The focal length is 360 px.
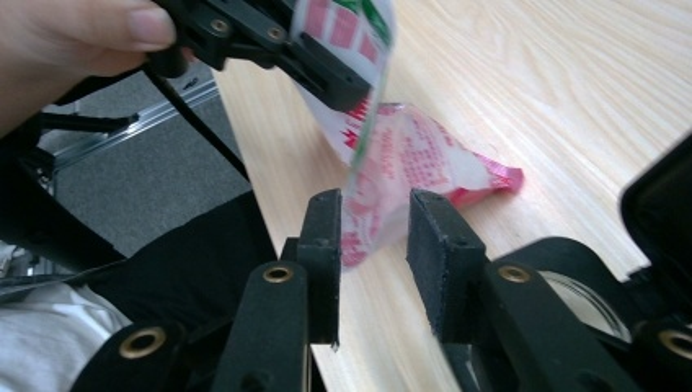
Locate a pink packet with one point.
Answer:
(441,164)

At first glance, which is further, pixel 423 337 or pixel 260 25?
pixel 423 337

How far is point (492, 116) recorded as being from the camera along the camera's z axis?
0.276 meters

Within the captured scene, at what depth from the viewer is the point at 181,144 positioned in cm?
118.7

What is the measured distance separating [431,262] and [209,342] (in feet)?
0.167

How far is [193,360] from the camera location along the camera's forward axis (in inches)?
2.40

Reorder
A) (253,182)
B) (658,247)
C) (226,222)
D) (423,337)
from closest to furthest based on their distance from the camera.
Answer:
(658,247) → (423,337) → (253,182) → (226,222)

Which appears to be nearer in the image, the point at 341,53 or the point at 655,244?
the point at 655,244

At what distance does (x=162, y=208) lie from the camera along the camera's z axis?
1098 millimetres

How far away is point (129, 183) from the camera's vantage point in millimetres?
1168

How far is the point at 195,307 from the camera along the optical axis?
0.343m

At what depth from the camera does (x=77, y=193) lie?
119.7 cm

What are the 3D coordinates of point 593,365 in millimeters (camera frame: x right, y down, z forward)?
(35, 24, 49)

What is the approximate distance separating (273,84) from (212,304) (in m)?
0.222

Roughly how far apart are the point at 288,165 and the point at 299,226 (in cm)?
5.7

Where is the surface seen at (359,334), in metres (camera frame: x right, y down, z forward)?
(0.009, 0.090, 0.230)

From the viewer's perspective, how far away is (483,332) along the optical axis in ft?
0.237
